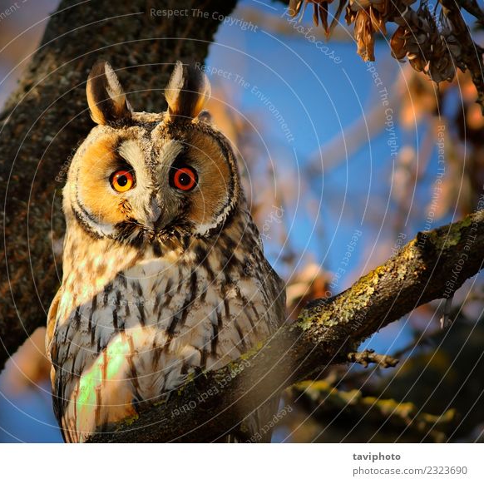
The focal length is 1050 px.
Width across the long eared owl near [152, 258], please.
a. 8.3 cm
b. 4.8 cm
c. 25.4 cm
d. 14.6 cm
d.
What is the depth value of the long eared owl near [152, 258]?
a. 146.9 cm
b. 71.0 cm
b.
